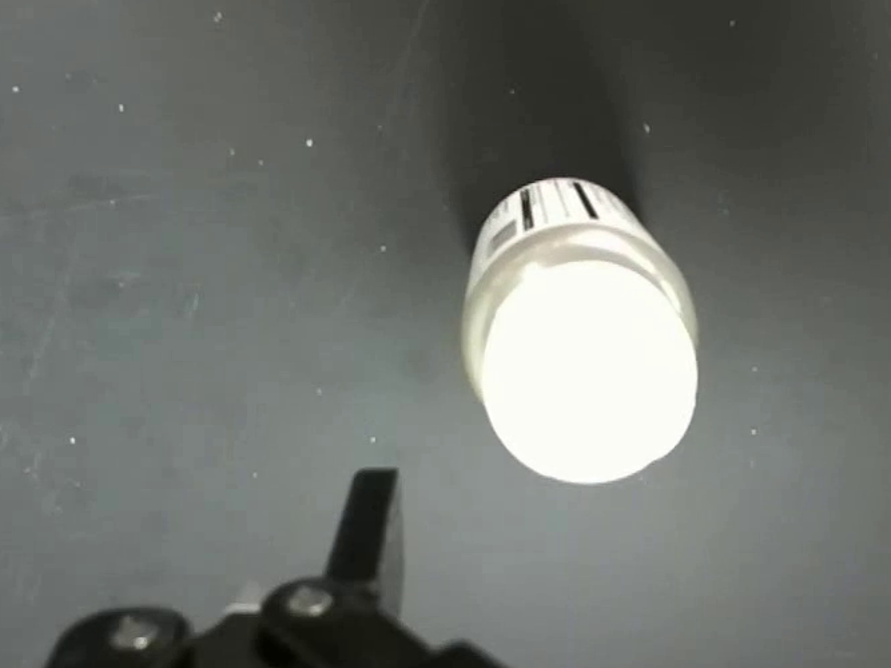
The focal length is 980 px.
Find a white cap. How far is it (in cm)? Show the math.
Position in the image: (585, 374)
Endpoints: (587, 261), (587, 482)
Apparent span = 482 - 261 = 221 px
Actual span ~ 4.3 cm
Depth = focal length * actual span / apparent span = 980 * 4.3 / 221 = 19.1 cm
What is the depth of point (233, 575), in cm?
32.1
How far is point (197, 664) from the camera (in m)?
0.11
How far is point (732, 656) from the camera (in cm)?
33.0
